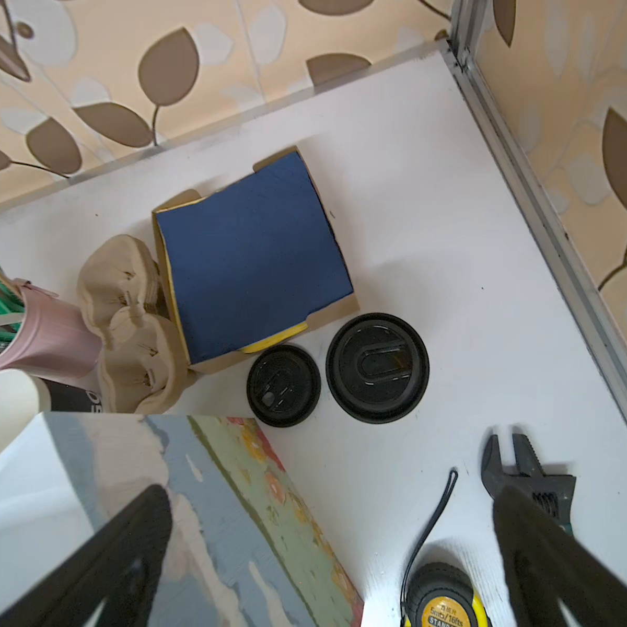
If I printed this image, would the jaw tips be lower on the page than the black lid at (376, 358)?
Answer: yes
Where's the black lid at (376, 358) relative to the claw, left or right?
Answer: right
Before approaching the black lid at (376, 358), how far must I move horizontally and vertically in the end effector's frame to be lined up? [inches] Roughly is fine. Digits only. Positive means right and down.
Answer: [2, 3]
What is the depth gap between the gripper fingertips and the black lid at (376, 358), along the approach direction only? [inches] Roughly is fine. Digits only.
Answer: 7
